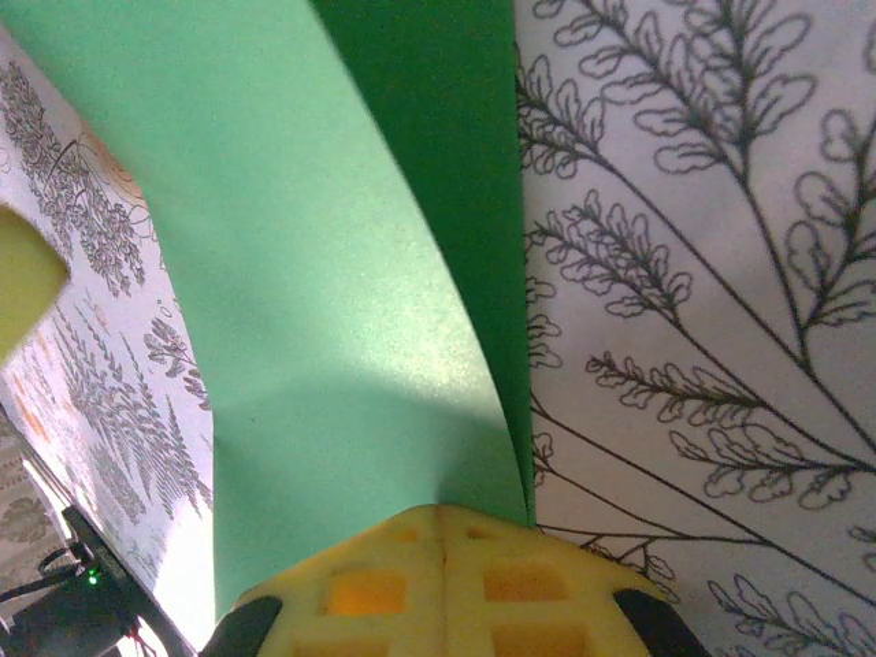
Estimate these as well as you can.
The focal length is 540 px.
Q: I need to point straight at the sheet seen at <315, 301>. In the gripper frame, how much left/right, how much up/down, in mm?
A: 23mm left / 37mm up
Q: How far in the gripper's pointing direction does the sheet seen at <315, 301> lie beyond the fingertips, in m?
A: 0.017m
